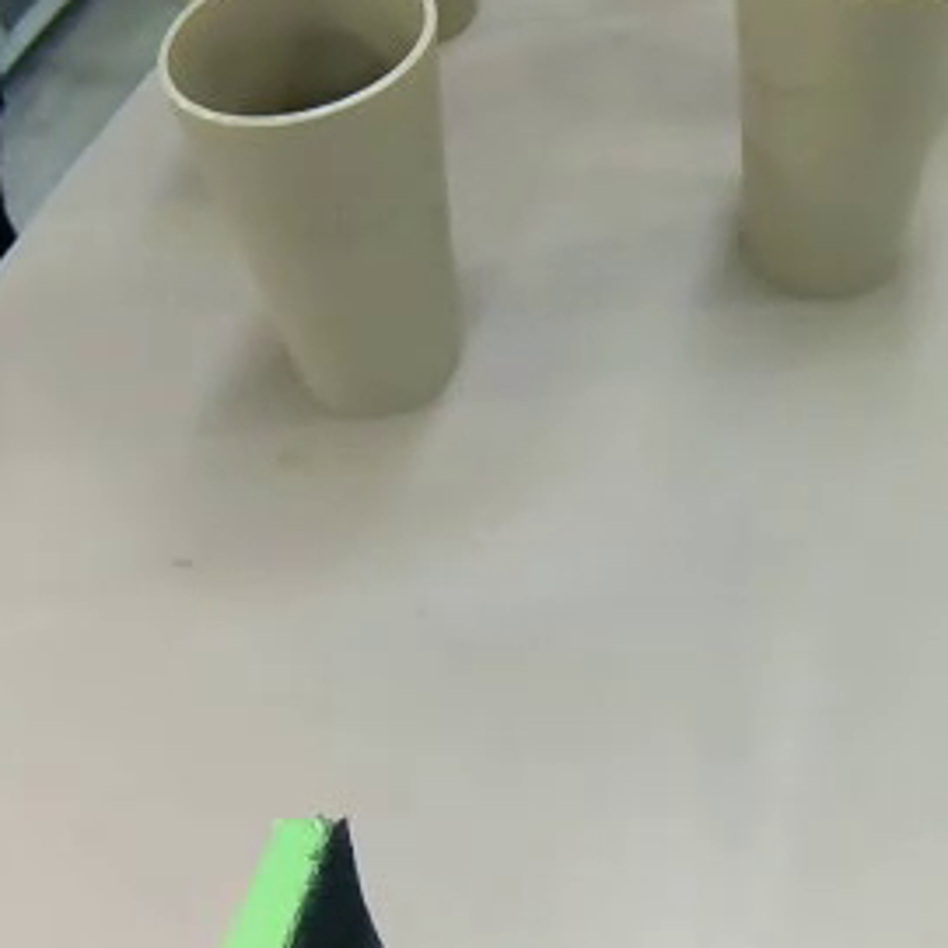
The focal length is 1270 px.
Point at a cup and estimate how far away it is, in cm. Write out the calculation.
Pixel: (299, 68)
Endpoints: (213, 195), (444, 177)
Size in pixels = √((444 − 213)² + (195 − 177)²) = 232 px
Actual size ≈ 7.5 cm
Distance from the camera = focal length × actual size ÷ size in pixels = 1270 × 7.5 ÷ 232 = 41.1 cm
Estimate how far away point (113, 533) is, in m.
0.46
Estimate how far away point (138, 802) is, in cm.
39.8
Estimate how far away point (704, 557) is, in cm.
44.4
